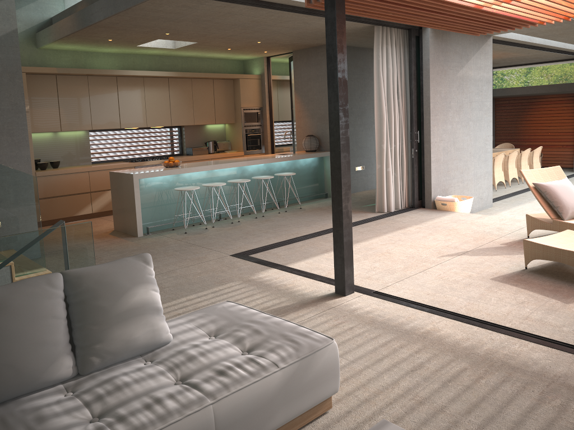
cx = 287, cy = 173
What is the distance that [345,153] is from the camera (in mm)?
4213

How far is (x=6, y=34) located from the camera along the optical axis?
5.76 metres

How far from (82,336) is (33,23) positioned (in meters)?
7.62

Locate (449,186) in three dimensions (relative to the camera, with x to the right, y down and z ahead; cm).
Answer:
(280, 23, 852)

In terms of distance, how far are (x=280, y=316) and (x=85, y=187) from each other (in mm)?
5748

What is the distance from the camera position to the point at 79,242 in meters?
3.03

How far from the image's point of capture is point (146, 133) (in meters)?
10.0

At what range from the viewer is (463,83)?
866 cm

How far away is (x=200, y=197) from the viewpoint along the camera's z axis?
7.85 metres

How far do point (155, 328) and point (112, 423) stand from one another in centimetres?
65

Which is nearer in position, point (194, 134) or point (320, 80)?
point (320, 80)

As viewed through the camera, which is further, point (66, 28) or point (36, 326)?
point (66, 28)

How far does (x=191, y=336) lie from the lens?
273 cm

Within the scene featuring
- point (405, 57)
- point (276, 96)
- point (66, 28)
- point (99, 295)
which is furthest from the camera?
point (276, 96)

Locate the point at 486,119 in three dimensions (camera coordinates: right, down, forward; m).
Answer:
(3.76, -1.02, 9.32)

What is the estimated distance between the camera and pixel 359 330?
362 cm

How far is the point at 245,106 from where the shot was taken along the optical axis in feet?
35.2

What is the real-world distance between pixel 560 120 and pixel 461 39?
12084 mm

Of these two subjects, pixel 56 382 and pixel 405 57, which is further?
pixel 405 57

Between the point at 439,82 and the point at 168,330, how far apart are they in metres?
6.74

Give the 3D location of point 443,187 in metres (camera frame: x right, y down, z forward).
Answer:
(2.65, 0.23, 8.38)

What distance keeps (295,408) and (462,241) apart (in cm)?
424

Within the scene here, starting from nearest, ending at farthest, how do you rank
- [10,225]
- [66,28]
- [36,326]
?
[36,326] < [10,225] < [66,28]
